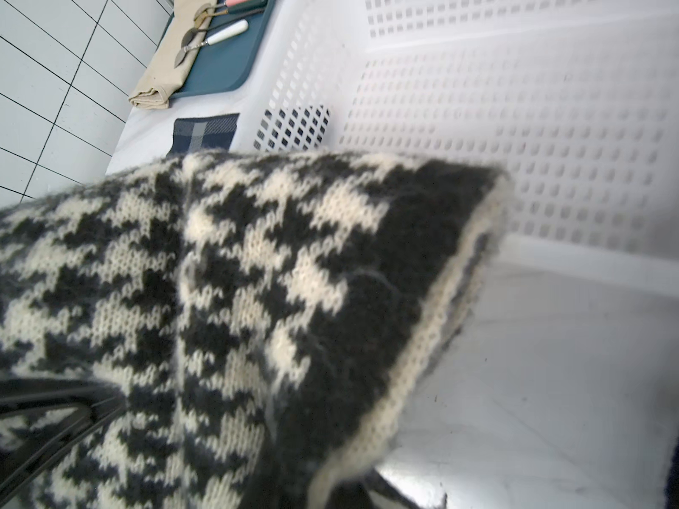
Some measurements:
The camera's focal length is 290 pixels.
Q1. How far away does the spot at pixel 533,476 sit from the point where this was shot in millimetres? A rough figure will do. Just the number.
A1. 210

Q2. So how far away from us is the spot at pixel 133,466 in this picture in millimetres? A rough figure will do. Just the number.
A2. 101

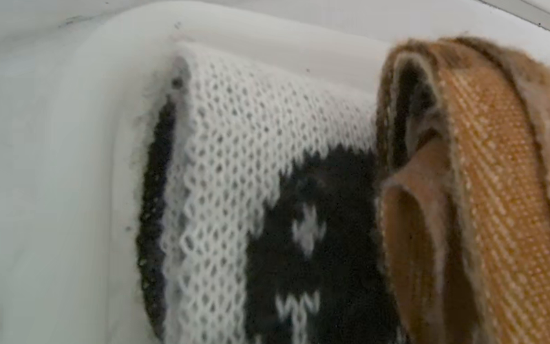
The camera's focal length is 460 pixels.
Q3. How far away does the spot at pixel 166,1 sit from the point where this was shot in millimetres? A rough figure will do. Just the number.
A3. 244

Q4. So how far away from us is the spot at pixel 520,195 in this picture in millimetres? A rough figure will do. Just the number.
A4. 90

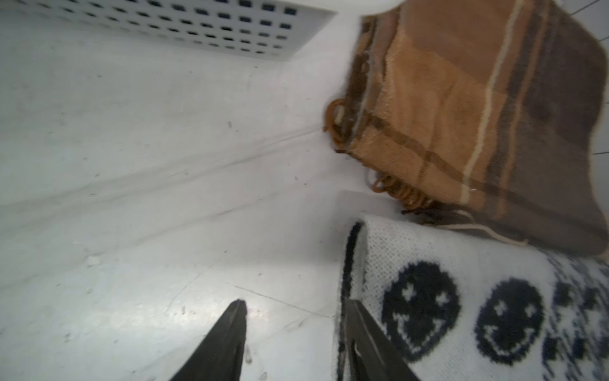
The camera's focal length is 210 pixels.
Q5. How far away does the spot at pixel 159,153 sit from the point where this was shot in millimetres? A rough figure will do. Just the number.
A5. 156

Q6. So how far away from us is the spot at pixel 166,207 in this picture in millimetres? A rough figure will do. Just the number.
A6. 155

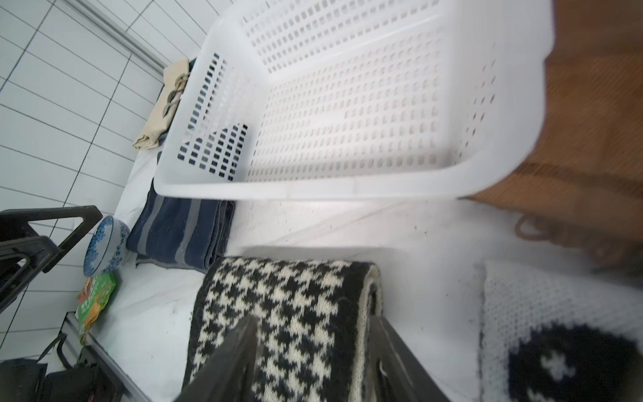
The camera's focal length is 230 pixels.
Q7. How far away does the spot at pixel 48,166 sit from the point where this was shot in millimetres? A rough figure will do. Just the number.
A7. 576

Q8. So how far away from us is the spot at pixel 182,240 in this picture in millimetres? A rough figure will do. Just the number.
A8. 354

